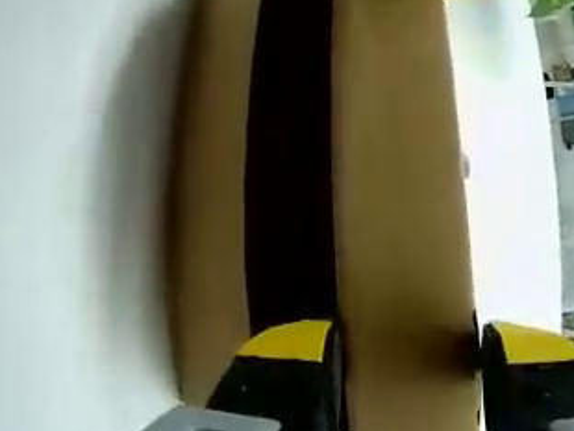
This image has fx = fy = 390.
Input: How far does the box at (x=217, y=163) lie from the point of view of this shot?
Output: approximately 19.1 centimeters
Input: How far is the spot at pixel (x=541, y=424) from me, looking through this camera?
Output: approximately 5.6 centimeters
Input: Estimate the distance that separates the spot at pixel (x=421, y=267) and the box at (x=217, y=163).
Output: approximately 11.7 centimeters
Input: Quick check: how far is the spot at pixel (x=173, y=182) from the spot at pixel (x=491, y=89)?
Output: approximately 58.4 centimeters
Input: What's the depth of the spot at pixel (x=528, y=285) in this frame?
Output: approximately 61.5 centimeters
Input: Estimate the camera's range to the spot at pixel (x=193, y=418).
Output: approximately 6.9 centimeters
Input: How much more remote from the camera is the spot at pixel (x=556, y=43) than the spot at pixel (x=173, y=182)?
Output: approximately 312.3 centimeters
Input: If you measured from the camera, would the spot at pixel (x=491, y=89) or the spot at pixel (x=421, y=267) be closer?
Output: the spot at pixel (x=421, y=267)
